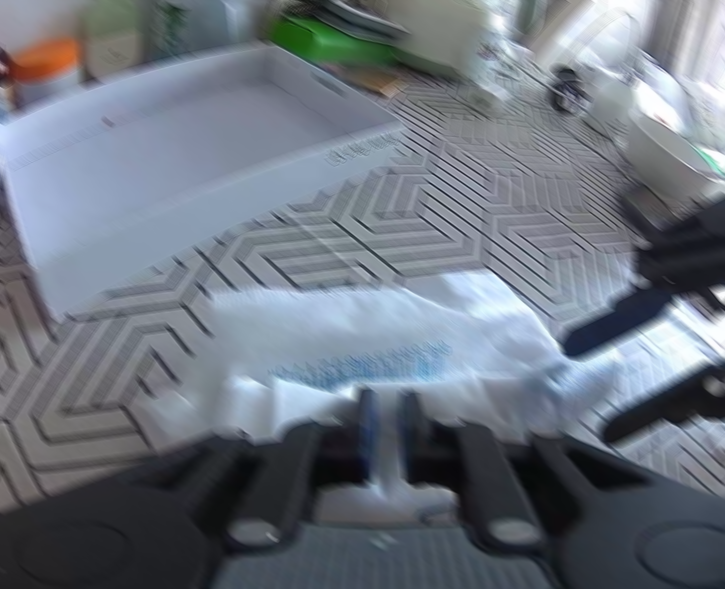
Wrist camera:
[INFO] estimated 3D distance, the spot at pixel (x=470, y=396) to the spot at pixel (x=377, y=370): 4.0cm.
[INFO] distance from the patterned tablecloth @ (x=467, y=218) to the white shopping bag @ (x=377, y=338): 16.7cm.
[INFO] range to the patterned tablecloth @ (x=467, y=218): 32.1cm.
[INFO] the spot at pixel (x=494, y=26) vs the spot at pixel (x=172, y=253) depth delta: 22.8cm.
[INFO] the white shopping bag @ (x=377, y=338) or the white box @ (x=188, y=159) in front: The white shopping bag.
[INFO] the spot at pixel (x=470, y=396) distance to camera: 17.1cm.
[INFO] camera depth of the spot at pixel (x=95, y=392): 17.5cm.
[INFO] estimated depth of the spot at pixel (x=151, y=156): 29.0cm.
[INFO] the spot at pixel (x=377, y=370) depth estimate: 18.3cm.
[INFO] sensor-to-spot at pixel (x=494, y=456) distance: 8.4cm.
